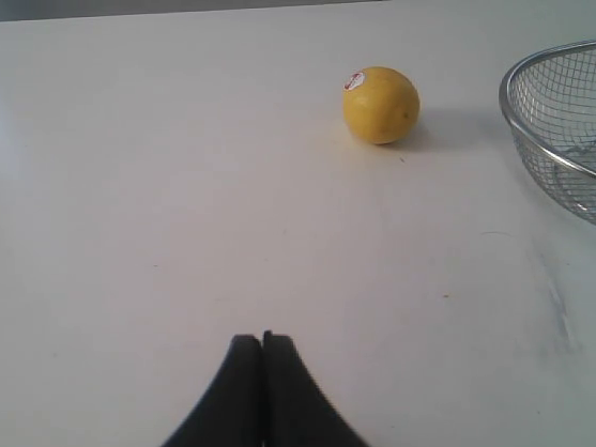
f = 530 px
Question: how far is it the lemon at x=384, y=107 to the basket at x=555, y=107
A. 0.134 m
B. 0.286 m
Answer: A. 0.134 m

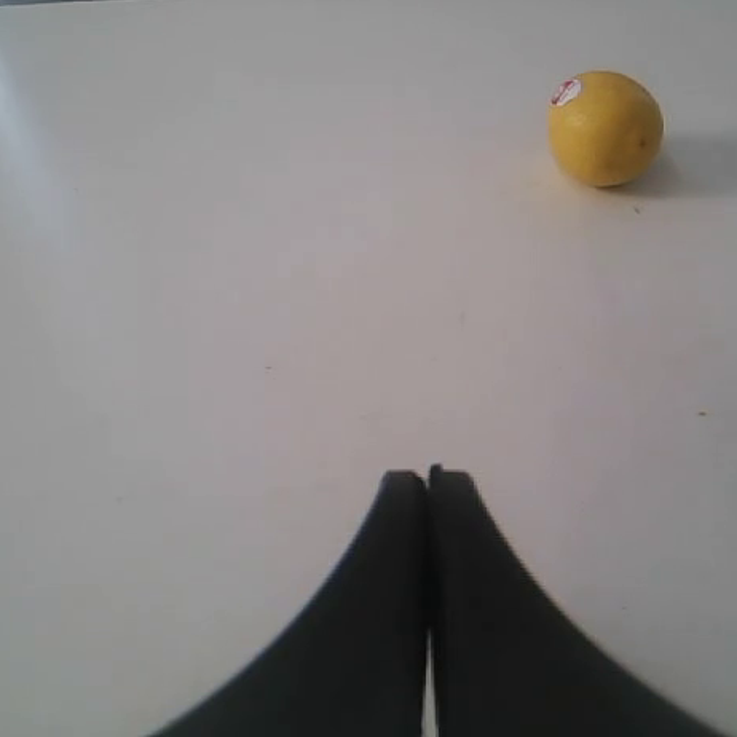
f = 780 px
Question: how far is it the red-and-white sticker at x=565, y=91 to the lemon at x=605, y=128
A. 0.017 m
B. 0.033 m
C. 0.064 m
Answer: B. 0.033 m

